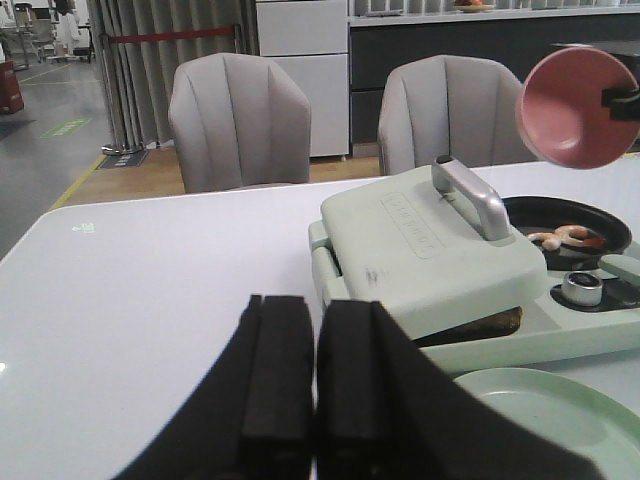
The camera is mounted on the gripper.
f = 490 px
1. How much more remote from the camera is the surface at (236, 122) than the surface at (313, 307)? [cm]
117.4 centimeters
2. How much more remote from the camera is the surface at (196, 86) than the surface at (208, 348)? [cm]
113.4 centimeters
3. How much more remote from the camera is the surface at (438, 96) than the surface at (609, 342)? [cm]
99.7 centimeters
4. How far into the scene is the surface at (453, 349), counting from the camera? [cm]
41.8 centimeters
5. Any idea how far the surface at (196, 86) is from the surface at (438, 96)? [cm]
79.5 centimeters
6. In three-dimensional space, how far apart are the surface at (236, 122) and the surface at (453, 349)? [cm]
146.9 centimeters
